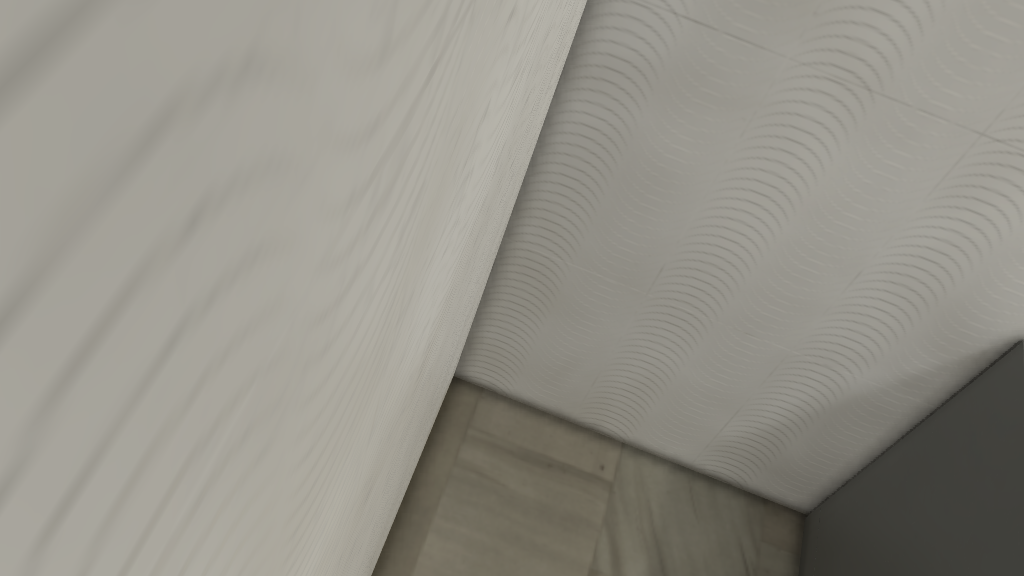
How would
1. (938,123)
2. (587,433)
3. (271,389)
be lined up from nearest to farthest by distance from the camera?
(271,389) → (938,123) → (587,433)

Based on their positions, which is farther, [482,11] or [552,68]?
[552,68]

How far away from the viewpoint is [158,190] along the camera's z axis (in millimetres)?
130

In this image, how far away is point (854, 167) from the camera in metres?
1.484

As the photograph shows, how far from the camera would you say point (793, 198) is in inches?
61.66

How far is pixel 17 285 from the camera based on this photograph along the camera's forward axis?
0.103m

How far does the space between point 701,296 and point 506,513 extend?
0.675 m

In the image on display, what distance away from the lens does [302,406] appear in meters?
0.314

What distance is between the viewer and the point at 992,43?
1.269m

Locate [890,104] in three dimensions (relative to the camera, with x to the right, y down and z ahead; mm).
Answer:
(547, -265, 1383)

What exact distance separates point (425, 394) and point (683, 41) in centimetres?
64.9

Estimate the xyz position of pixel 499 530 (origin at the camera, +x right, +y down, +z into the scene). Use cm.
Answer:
(-2.7, 52.7, 208.1)

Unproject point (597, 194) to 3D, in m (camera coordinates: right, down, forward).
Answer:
(0.151, -0.165, 1.690)

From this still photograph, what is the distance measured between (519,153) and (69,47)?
1078 mm

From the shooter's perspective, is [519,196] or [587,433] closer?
[519,196]

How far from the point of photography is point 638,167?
1614 millimetres

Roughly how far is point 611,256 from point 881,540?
76.6 centimetres

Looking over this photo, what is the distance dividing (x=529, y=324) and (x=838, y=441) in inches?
27.50

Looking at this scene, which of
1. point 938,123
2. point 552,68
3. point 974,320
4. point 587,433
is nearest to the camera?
point 552,68

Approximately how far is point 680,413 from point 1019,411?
0.719m

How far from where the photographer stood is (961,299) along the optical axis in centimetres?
162.4

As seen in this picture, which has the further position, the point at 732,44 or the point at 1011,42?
the point at 732,44

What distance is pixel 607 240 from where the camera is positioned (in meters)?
1.770
